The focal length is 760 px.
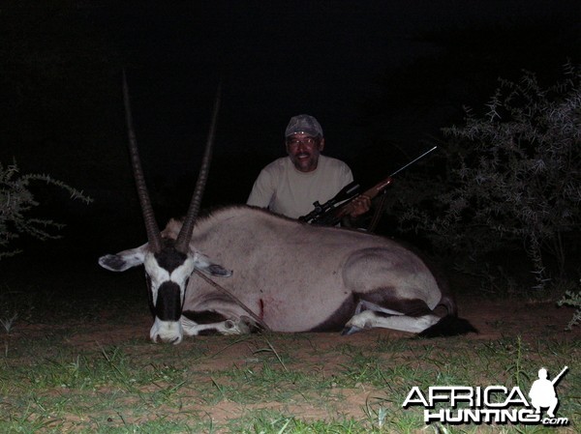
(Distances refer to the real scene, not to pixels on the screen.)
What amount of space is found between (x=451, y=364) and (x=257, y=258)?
203cm

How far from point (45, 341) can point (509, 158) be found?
4.58m

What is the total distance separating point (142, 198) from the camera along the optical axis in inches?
195

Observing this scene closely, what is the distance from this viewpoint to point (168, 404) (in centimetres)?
294

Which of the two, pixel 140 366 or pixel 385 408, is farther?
pixel 140 366

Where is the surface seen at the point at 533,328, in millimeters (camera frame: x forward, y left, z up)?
(5016, -1608, -738)

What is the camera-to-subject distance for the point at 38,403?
9.75ft

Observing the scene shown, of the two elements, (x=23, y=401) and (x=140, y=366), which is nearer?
(x=23, y=401)

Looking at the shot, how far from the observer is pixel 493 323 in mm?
5258

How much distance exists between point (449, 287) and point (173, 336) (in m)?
1.93

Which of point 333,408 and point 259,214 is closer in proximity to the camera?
point 333,408

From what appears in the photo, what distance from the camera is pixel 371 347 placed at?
418 cm

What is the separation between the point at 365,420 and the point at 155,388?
39.6 inches

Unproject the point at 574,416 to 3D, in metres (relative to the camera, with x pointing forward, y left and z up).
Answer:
(2.69, -1.01, -0.71)

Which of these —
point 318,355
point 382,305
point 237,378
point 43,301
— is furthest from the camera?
point 43,301

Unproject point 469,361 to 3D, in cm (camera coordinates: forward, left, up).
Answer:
(363, -86, -69)

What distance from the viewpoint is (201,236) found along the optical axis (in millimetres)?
5367

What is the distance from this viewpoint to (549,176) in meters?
7.11

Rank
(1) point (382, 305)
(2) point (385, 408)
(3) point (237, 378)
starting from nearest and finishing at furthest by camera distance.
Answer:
(2) point (385, 408) → (3) point (237, 378) → (1) point (382, 305)

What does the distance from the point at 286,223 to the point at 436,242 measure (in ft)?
14.5

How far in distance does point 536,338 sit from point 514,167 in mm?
2963

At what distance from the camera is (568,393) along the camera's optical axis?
2.98 metres

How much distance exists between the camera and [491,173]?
710 centimetres
